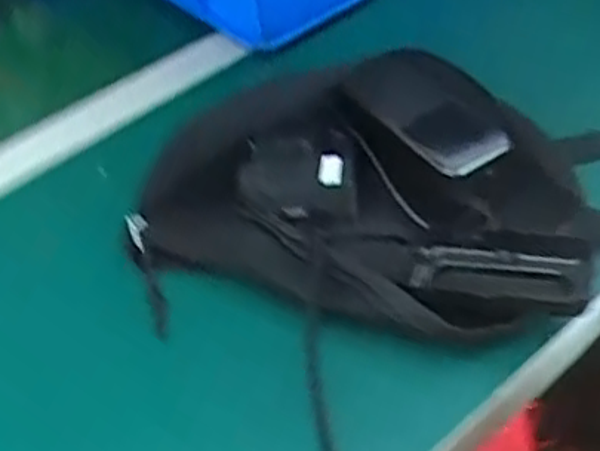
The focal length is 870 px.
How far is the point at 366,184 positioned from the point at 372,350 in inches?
4.42

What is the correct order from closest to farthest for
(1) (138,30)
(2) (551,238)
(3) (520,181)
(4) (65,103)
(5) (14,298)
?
1. (2) (551,238)
2. (3) (520,181)
3. (5) (14,298)
4. (1) (138,30)
5. (4) (65,103)

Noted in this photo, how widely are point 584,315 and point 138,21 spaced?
0.743 meters

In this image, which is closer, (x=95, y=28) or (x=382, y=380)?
(x=382, y=380)

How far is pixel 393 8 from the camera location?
0.938 meters

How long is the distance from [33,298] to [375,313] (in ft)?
0.867

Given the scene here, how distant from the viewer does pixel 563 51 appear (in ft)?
2.561

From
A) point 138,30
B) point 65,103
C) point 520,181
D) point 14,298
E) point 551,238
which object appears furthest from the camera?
point 65,103

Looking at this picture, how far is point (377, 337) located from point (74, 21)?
2.567 feet

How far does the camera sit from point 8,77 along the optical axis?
4.103 feet

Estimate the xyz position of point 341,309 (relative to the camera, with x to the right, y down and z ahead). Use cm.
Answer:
(2.4, 4.8, 49.9)

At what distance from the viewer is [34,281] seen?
0.622m

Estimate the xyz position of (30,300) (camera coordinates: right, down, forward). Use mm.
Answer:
(-189, 53, 623)

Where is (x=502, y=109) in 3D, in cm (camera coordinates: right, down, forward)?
(13.4, -7.7, 56.4)

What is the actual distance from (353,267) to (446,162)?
0.304 feet

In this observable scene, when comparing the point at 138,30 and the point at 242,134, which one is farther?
the point at 138,30

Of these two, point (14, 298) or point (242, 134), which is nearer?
point (242, 134)

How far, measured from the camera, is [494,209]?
20.32 inches

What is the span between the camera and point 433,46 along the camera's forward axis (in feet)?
3.459

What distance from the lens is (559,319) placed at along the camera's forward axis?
462 mm

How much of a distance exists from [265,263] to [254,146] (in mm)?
81

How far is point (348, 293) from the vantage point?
1.634 feet

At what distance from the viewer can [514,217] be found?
0.512 metres
